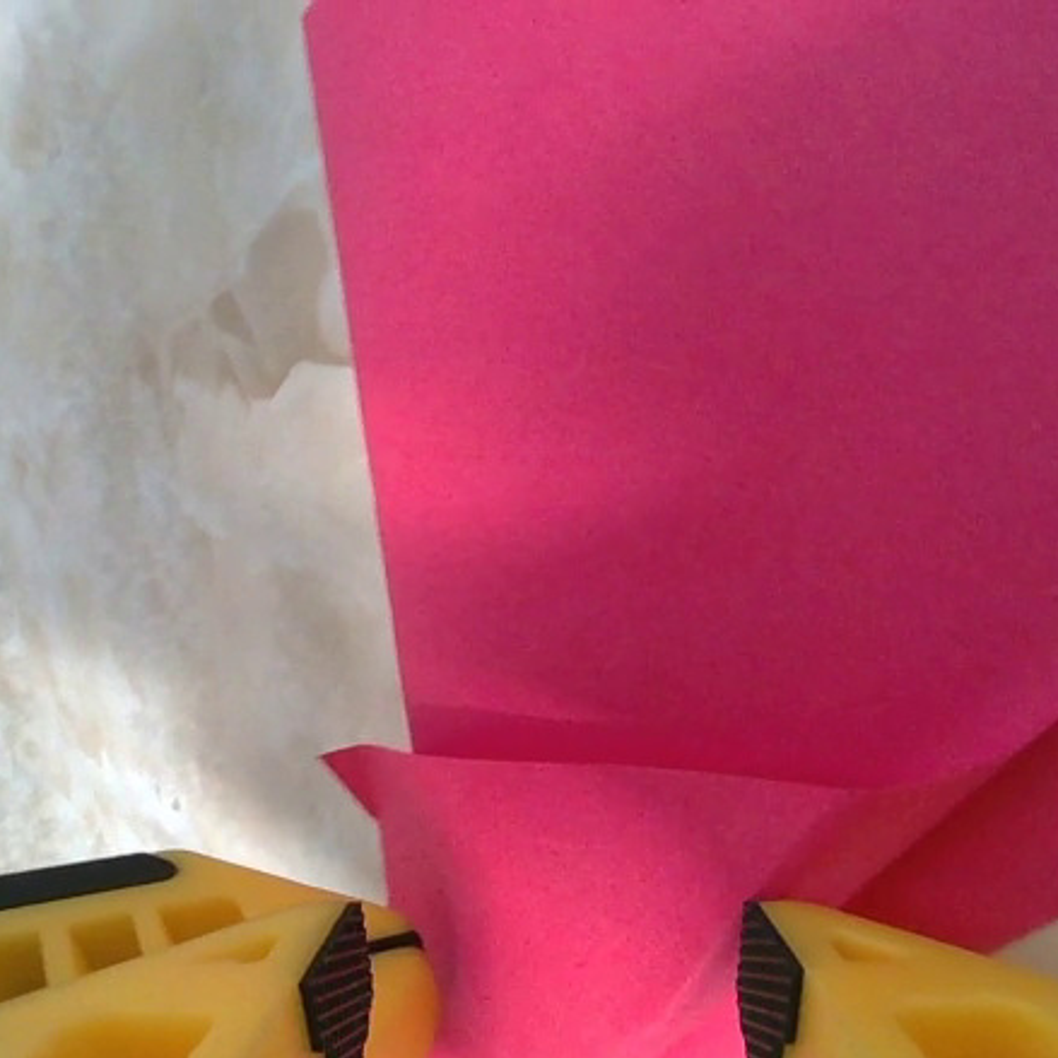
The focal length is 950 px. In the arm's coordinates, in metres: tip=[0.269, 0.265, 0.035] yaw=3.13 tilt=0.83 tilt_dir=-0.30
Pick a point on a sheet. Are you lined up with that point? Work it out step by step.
Sheet: pixel (743, 410)
Where the gripper would land, going straight down: (676, 877)
Error right in the image: about 0.002 m
Error up in the image: about 0.051 m
Image right, in the arm's axes = (cos(yaw), sin(yaw)) = (cos(3.13), sin(3.13)) = (-1.000, 0.012)
Image up, in the arm's axes = (-sin(yaw), cos(yaw)) = (-0.012, -1.000)
Move = error right * image right + error up * image up = 0.002 * (-1.000, 0.012) + 0.051 * (-0.012, -1.000) = (-0.003, -0.051) m
Target = tip + move = (0.269, 0.265) + (-0.003, -0.051) = (0.266, 0.214) m
Distance to move = sqrt((-0.003)^2 + (-0.051)^2) = 0.051 m
Lined up (within 0.02 m)? 0.051 >= 0.02, so no
